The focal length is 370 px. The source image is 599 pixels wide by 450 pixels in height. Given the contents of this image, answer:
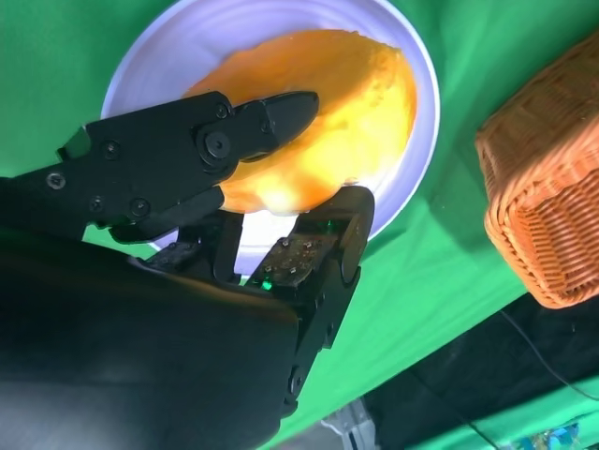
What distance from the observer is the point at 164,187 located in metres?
0.075

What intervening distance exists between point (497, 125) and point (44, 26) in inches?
10.51

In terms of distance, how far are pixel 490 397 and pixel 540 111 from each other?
2.105 feet

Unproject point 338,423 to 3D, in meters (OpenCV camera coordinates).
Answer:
(0.078, 0.455, 0.826)

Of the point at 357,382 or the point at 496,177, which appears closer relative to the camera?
the point at 496,177

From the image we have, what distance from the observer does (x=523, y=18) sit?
216 mm

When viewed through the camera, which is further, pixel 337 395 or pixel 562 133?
pixel 337 395

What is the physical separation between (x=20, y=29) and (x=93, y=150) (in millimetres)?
147

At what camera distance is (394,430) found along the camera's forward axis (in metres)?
0.750

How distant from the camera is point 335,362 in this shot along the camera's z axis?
0.445 meters

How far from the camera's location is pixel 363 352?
17.54 inches

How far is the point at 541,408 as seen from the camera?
2.092 ft

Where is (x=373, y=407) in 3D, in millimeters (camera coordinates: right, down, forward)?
(153, 404, 797)

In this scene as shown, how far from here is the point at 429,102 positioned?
0.740 feet

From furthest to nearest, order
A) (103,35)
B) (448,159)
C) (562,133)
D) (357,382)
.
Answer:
(357,382) > (448,159) > (562,133) > (103,35)

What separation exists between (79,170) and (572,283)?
373 millimetres

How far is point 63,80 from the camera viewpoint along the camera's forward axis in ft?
0.579

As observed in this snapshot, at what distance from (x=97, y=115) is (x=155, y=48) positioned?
54 millimetres

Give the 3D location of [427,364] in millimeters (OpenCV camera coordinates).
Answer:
(263, 300, 775)

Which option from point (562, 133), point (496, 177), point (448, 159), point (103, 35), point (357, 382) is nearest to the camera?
point (103, 35)

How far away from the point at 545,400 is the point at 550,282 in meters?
0.474

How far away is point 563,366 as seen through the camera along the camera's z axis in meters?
0.644
